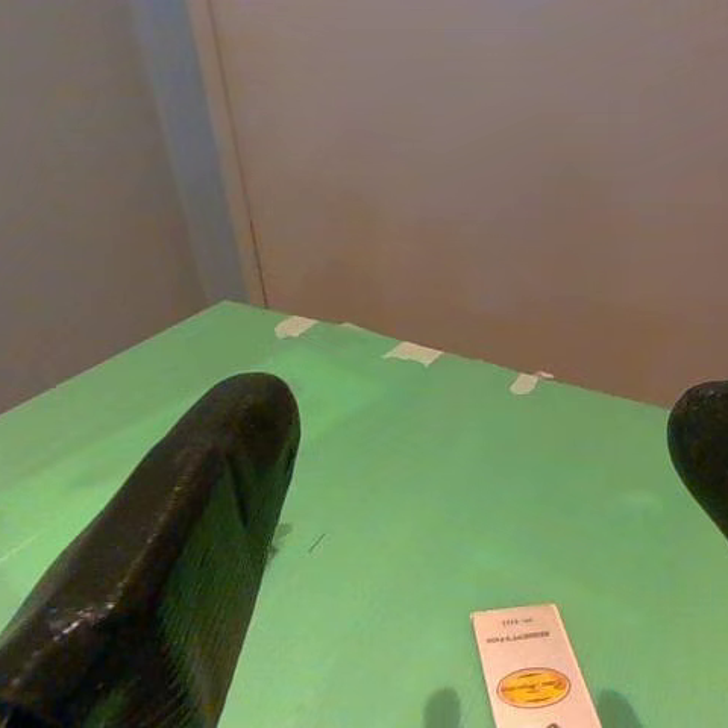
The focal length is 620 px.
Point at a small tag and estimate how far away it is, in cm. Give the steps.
Pixel: (533, 678)
Endpoints: (485, 681), (575, 661)
Size in pixels = sqrt((575 - 485)^2 + (681 - 661)^2) = 92 px
True size ≈ 4.8 cm
Distance from the camera = focal length * true size / size in pixels = 620 * 4.8 / 92 = 32.3 cm
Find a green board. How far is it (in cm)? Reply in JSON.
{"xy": [452, 496], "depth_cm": 42.6}
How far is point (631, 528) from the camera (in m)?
0.401
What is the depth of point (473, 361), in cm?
58.8
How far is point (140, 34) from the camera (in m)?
0.953
